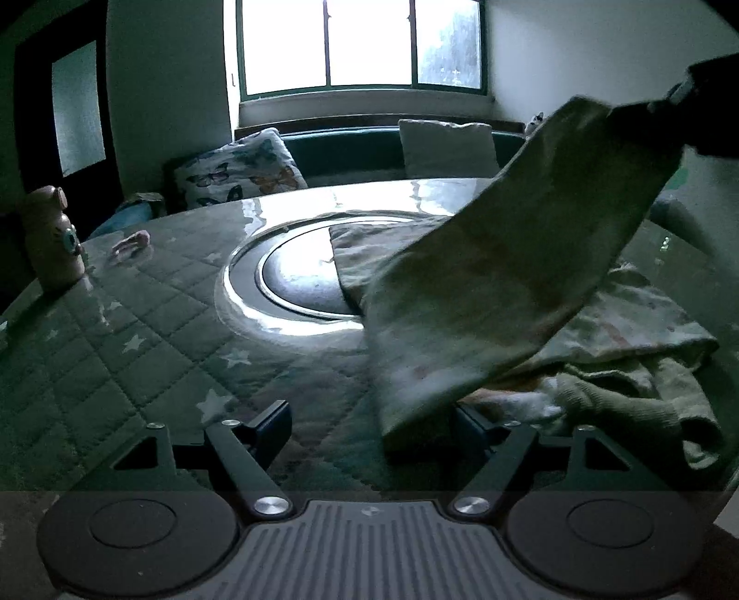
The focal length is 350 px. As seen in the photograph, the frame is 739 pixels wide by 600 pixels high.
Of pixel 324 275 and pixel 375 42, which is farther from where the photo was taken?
pixel 375 42

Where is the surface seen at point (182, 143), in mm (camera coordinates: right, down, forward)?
(-1120, -1057, 1577)

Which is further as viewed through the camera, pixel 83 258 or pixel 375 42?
pixel 375 42

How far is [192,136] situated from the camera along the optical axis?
5.180 ft

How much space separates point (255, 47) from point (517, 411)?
116.23 inches

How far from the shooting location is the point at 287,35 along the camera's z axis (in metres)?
1.90

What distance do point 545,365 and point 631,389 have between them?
2.31 inches

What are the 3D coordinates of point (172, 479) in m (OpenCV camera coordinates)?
(-0.045, 0.035, 0.061)

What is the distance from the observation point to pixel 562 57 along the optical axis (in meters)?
1.47

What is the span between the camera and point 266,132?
153.7 cm

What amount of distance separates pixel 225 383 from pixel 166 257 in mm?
280

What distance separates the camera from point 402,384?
0.17 metres

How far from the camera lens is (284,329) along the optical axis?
0.25 m

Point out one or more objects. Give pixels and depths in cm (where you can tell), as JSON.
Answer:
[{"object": "pink bottle", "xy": [50, 239]}, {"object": "shirt", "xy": [638, 313], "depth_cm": 23.9}, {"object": "table", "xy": [138, 323], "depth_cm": 26.1}, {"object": "dark round inset", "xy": [295, 286], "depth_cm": 30.7}]

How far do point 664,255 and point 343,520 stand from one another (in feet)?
1.84

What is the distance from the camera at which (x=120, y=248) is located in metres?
0.42

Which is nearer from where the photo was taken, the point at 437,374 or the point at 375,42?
the point at 437,374

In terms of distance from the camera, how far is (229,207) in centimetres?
55.7
